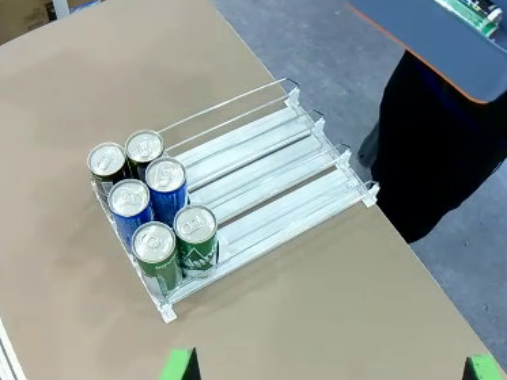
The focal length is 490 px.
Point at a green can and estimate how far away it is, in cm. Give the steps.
Location: (152, 243)
Edges: (139, 263), (176, 253)
Apparent size = √((176 - 139)² + (263 - 253)²) = 38 px
Physical size ≈ 4.5 cm
Distance from the camera = focal length × physical size / apparent size = 490 × 4.5 / 38 = 58.0 cm
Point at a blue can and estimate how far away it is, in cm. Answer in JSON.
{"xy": [165, 174], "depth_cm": 58.4}
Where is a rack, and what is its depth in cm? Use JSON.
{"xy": [261, 162], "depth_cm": 77.8}
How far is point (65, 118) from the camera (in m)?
0.75
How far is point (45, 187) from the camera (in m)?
0.69
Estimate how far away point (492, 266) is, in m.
1.85
